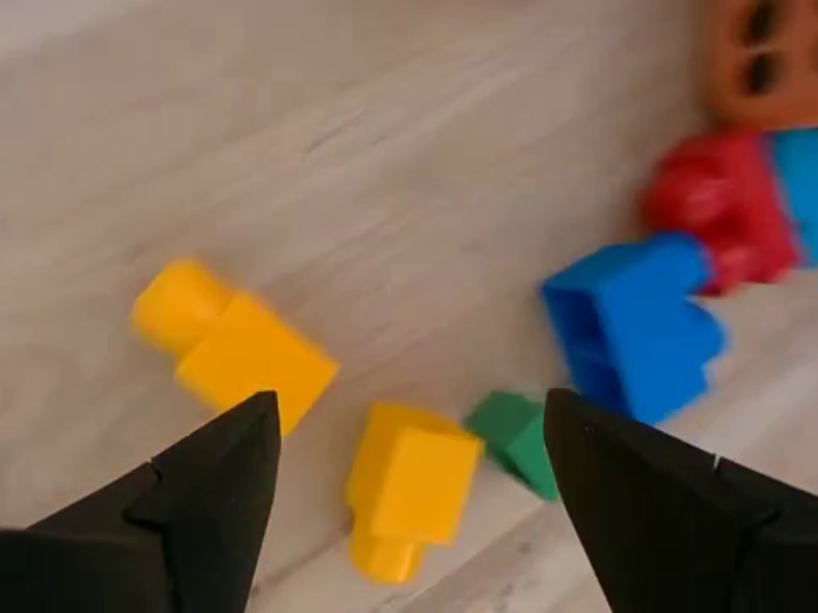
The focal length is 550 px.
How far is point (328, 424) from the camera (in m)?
0.215
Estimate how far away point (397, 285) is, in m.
0.215
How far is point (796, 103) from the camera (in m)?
0.206
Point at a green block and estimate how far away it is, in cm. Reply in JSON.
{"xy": [506, 418], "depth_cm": 21.8}
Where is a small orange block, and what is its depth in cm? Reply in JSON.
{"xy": [408, 487], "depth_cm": 19.9}
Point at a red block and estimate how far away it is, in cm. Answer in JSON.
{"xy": [711, 198], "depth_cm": 21.4}
